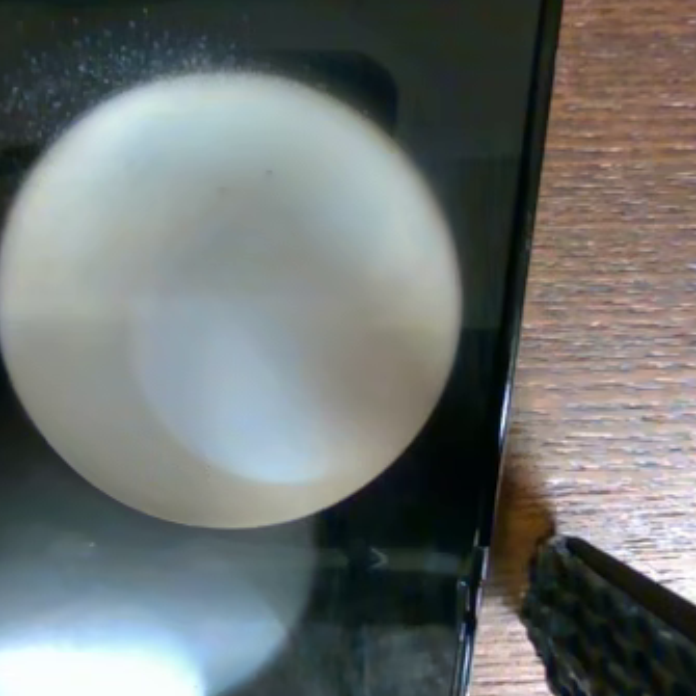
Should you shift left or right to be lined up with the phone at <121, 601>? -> Should be left.
